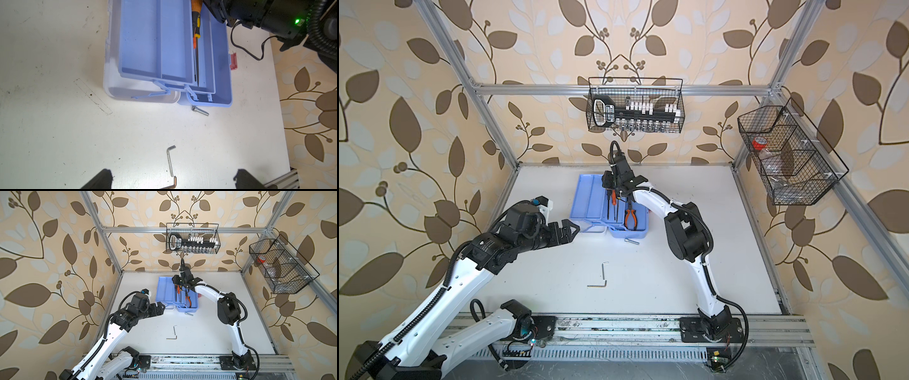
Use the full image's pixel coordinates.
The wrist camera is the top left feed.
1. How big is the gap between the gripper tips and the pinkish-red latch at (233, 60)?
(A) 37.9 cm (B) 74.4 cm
A
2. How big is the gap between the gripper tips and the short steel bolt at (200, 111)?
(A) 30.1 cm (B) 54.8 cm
A
